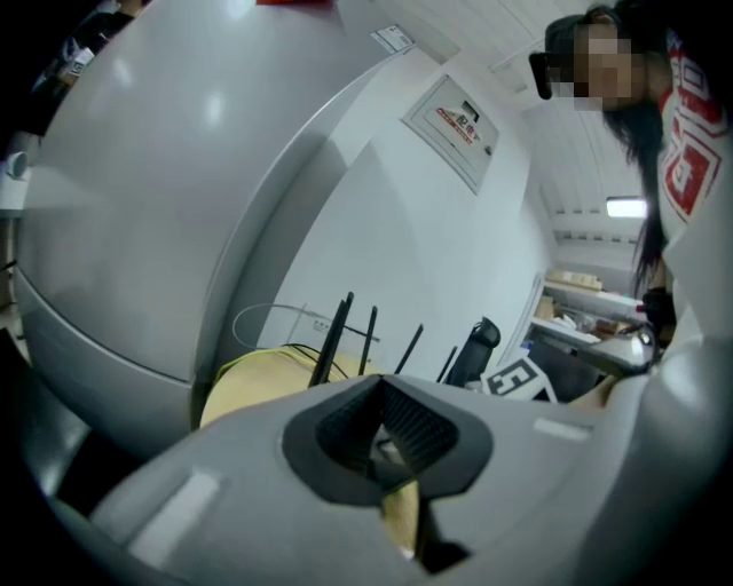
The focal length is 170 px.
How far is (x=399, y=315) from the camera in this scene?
25.26 inches

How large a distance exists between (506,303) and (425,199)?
1230 millimetres

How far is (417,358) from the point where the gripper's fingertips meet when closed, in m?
0.691

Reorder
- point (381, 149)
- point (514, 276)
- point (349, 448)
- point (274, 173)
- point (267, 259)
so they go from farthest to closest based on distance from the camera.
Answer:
point (514, 276) → point (267, 259) → point (381, 149) → point (274, 173) → point (349, 448)

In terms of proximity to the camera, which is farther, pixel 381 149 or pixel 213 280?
pixel 381 149

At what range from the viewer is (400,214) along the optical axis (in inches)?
22.18

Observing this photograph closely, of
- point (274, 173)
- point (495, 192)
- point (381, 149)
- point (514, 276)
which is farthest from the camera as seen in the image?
point (514, 276)

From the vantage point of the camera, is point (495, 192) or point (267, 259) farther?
point (495, 192)

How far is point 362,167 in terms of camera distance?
1.609 feet

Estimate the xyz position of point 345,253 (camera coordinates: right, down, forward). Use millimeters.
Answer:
(-78, -115, 533)

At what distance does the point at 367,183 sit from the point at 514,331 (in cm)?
182.6

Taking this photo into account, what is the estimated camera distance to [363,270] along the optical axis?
56.3 cm

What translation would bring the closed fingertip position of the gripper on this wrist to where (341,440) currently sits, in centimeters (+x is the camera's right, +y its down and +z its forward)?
(-2.2, 1.9, -4.3)

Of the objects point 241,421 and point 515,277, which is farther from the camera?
point 515,277

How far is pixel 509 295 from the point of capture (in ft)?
4.001

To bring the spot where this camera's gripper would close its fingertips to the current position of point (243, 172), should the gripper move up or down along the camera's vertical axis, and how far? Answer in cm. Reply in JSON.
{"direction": "up", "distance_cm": 19.9}

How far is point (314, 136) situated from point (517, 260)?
5.311 feet

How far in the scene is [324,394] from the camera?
0.079 metres

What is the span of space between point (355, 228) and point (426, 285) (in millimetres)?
345

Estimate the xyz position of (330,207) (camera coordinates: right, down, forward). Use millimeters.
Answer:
(-121, -250, 489)

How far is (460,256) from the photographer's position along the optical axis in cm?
68.6

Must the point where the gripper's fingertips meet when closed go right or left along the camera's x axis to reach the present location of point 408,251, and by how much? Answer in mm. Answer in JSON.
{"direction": "right", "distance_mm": 128}

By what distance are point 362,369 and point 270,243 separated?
58.8 centimetres

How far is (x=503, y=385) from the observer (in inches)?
5.32

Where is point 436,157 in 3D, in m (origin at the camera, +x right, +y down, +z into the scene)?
(0.264, -0.525, 0.560)

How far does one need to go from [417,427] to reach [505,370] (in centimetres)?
15.4

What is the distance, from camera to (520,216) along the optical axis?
1123 millimetres
